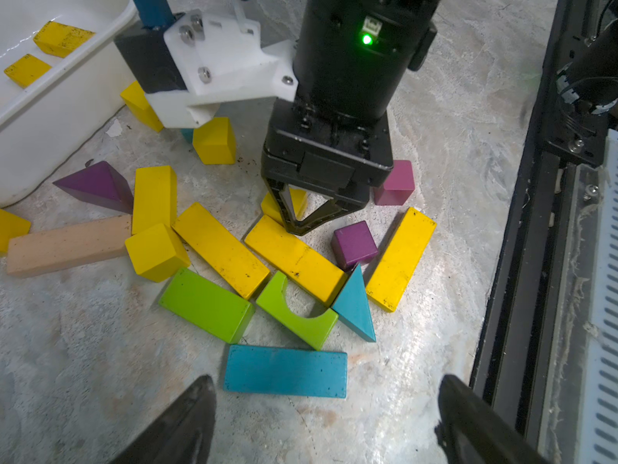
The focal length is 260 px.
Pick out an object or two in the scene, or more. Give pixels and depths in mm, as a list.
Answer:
- teal wedge [355, 308]: 194 mm
- tan bar [67, 244]: 223 mm
- teal bar [286, 370]: 194 mm

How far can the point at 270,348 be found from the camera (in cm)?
19.7

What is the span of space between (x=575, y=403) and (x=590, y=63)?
32.7cm

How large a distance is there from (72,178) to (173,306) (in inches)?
5.34

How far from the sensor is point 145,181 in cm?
24.1

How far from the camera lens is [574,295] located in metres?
0.22

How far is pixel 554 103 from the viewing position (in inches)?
11.38

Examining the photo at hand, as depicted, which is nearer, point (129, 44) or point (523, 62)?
point (129, 44)

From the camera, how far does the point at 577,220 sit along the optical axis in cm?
24.4

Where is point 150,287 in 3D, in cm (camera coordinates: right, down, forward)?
(-13.0, 4.4, 22.6)

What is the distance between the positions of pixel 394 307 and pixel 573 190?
0.790ft

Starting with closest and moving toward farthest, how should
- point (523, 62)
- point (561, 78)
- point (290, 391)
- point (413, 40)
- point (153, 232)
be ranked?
point (413, 40), point (290, 391), point (153, 232), point (561, 78), point (523, 62)

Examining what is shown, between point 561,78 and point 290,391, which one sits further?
point 561,78

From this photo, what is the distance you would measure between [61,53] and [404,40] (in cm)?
36.8

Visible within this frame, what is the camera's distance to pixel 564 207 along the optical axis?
0.830 ft

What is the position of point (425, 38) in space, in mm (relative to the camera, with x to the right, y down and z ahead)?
(51, -79, 111)

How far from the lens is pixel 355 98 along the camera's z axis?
0.13m

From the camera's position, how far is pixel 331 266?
217 mm
